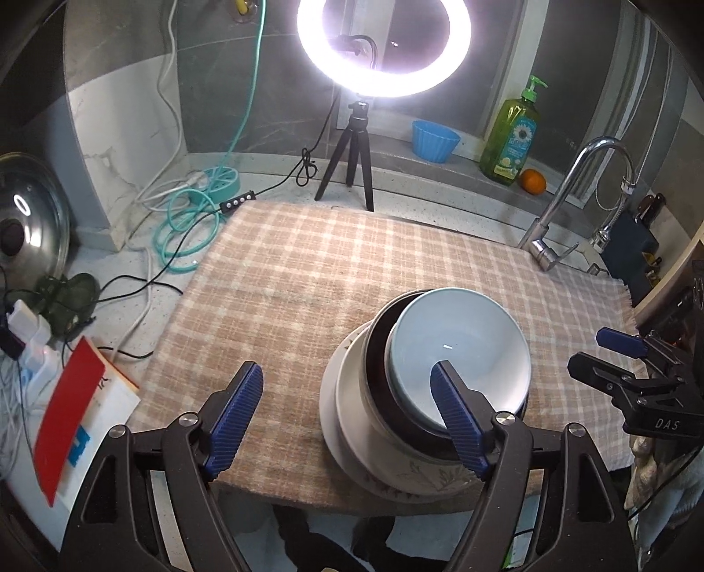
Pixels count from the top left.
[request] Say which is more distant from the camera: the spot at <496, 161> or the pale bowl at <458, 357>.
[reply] spot at <496, 161>
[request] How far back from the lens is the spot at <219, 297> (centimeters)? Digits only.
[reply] 30.0
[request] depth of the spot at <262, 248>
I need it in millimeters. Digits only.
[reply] 354
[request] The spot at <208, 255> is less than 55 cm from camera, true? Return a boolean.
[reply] True
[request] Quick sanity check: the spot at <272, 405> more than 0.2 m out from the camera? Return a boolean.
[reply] True
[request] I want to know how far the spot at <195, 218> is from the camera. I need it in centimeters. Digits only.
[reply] 41.5
